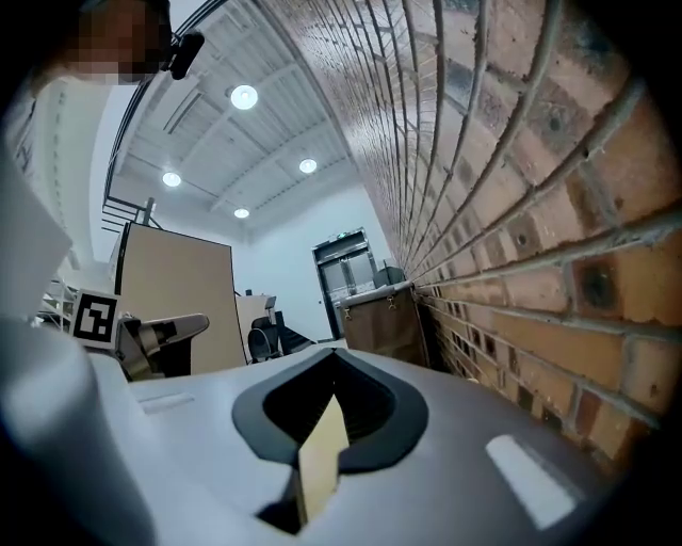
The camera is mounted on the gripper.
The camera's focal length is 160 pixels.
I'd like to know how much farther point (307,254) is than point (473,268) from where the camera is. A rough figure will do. Estimated 5.4 m.
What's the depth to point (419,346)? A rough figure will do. 0.7 m from the camera.
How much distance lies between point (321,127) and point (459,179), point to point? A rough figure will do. About 5.6 m.
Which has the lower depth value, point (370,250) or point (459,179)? Point (459,179) is nearer the lens.
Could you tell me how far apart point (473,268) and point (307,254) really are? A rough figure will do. Somewhere around 5.6 m.
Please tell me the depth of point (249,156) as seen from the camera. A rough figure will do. Looks like 4.2 m.
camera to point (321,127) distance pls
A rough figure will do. I'd estimate 3.9 m.
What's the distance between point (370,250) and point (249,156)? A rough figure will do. Approximately 5.0 m.
